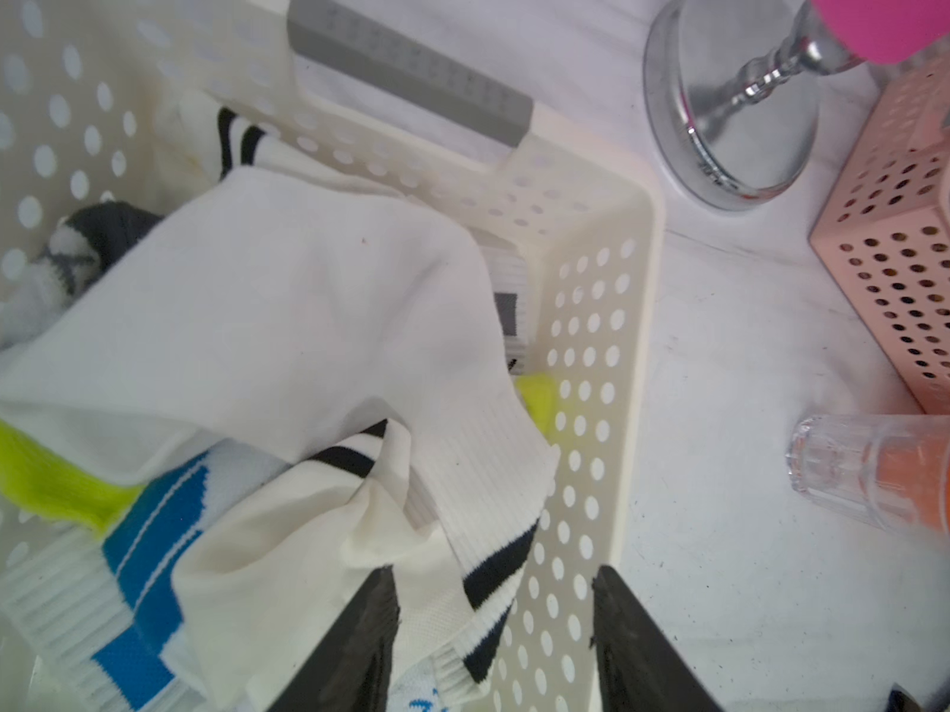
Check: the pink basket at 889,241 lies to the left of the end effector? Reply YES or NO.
NO
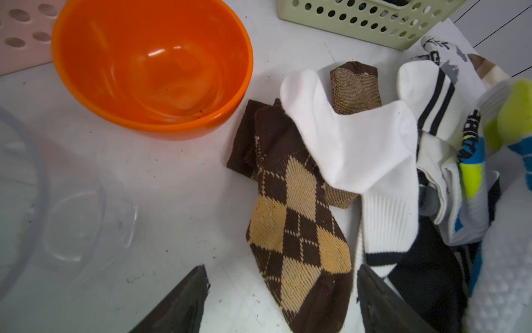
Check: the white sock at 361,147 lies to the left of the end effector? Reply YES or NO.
NO
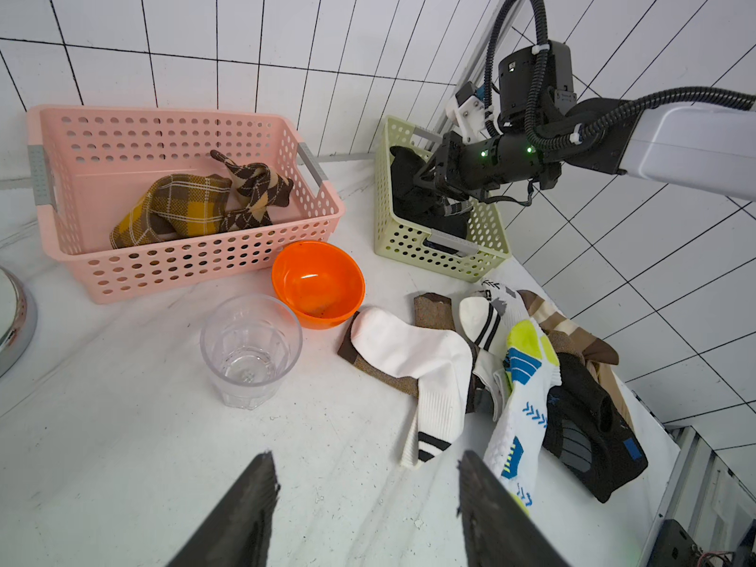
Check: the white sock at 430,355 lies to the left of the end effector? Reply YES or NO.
NO
